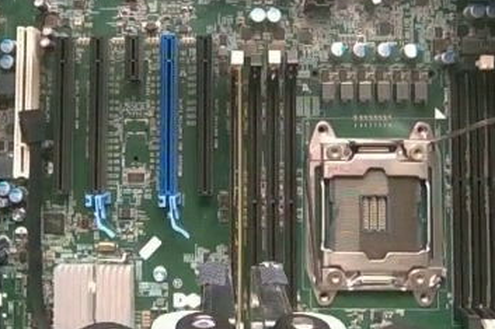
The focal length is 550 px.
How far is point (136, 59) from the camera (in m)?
0.313
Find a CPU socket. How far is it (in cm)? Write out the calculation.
Position in the image: (372, 189)
Endpoints: (375, 139), (375, 290)
Size in the image = 290 - 139 = 151 px
True size ≈ 8.4 cm
Distance from the camera = focal length · true size / size in the image = 550 · 8.4 / 151 = 30.6 cm
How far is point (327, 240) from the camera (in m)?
0.309
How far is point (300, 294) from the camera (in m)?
0.309
